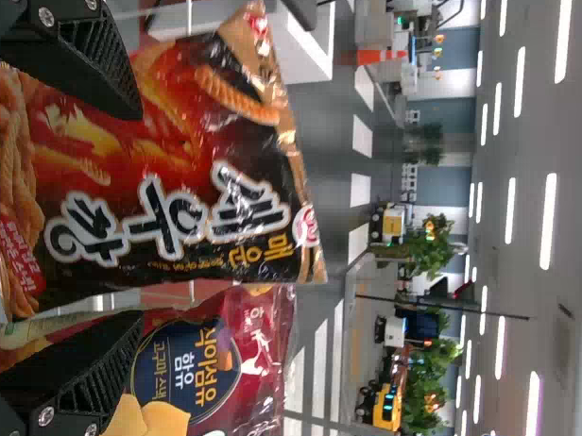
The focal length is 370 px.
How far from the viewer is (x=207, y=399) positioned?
0.23 metres

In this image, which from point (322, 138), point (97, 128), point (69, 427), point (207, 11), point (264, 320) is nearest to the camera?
point (69, 427)

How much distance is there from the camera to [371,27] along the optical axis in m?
5.33

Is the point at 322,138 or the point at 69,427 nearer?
the point at 69,427

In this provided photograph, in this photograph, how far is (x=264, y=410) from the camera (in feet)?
0.90

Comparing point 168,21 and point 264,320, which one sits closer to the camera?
point 264,320

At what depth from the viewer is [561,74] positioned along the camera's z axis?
13.830ft

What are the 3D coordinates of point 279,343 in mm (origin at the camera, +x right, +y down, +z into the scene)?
(-9, 94, 278)

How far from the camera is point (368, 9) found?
532.7cm

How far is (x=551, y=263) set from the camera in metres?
4.45

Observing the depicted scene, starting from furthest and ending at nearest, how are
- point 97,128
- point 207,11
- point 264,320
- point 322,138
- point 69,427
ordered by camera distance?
point 322,138 > point 207,11 > point 264,320 > point 97,128 > point 69,427

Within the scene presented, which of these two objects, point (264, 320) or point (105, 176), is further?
point (264, 320)

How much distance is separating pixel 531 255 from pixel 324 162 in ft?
10.36

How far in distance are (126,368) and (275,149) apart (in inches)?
5.20

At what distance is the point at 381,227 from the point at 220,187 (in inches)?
273.30

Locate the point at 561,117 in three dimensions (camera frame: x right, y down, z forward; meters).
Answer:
(3.124, -1.166, 4.235)

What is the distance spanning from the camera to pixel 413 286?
7082 mm

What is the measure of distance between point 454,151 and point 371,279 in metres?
3.35

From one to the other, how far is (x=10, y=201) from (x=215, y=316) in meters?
0.14

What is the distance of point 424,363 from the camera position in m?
8.55

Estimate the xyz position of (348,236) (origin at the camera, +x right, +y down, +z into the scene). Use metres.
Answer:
(0.855, 0.276, 5.597)

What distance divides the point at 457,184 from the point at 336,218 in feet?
13.20

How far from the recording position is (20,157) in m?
0.20
